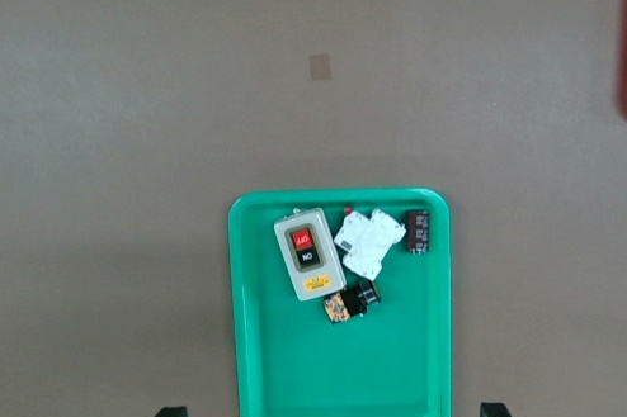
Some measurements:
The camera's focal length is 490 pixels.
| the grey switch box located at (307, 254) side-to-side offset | left: 6.0 cm |
